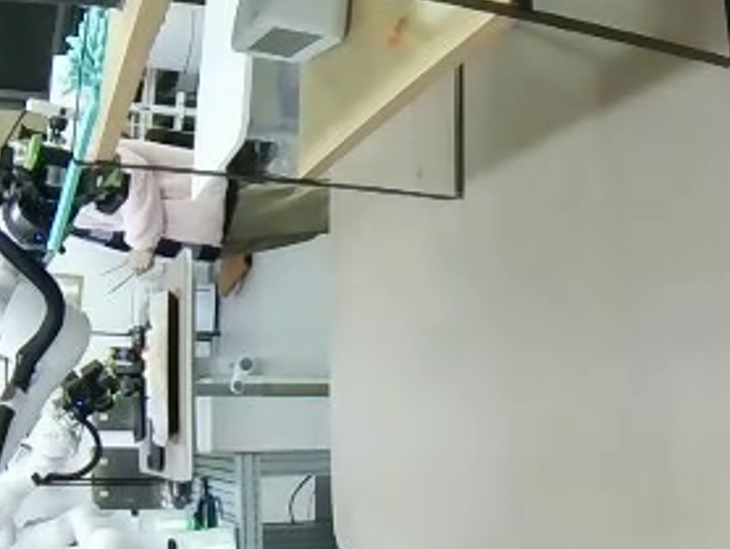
What's the 3D distance the spot at 460,82 to the spot at 476,466 (cm)?
37.2 centimetres.
closest to cam between the spot at 460,82 and the spot at 24,319?
The spot at 460,82.
Which is closer to the camera if you compare the spot at 38,363 and the spot at 670,363?
The spot at 670,363.
